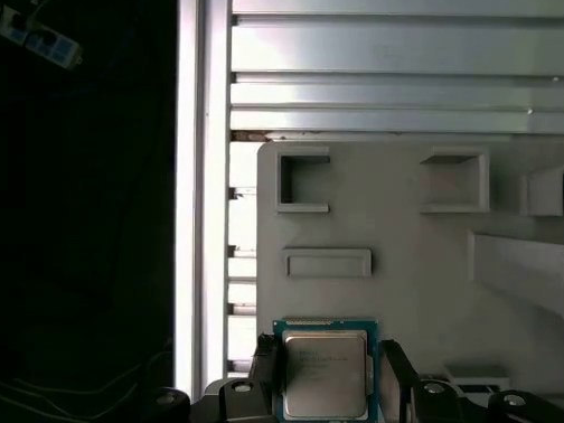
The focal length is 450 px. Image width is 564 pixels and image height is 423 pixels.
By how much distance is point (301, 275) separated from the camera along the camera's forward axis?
292 mm

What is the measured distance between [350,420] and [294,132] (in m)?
0.20

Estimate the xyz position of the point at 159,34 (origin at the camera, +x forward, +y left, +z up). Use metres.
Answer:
(1.175, 0.318, 0.462)

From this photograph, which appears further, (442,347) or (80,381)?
(80,381)

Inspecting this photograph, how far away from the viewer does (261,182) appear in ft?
0.99

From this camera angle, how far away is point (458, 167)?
0.29 m

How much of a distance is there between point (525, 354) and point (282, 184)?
198mm

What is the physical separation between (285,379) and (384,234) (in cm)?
15.8

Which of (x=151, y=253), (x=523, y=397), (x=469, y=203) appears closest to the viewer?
(x=523, y=397)

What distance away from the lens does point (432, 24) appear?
11.68 inches

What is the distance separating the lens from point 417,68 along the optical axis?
297 millimetres

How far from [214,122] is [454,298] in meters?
0.20

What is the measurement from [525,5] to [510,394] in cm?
28.3

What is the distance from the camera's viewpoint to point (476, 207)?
0.25 meters

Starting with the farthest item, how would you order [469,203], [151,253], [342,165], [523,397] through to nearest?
[151,253] → [342,165] → [469,203] → [523,397]

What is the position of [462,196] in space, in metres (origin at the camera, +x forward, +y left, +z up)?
(0.285, -0.119, 0.010)

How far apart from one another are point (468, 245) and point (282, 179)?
13.2 cm

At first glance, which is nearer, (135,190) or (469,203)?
(469,203)

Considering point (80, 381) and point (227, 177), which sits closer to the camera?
point (227, 177)

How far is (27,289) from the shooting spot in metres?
1.21

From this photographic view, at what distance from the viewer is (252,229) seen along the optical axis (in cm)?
30.8

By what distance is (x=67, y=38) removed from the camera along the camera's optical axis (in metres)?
1.19

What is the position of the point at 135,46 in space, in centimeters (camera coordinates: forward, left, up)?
(118.0, 37.9, 43.0)
